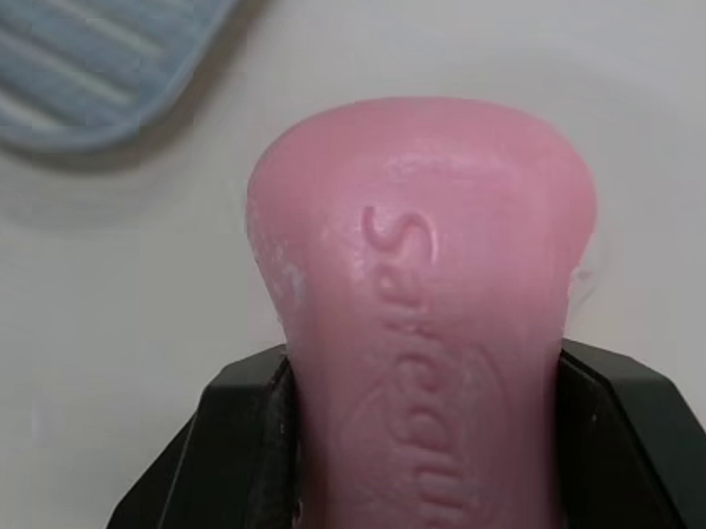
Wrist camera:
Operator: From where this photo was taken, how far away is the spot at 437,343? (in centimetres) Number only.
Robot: 7.5
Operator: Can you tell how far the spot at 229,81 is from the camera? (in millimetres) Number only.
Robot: 125
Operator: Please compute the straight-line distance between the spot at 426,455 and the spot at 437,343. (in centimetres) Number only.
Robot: 1.3
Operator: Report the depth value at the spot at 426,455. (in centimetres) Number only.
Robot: 7.5
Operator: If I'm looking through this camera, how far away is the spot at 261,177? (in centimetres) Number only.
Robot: 10.3
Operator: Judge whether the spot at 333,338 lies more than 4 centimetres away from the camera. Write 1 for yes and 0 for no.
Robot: 1
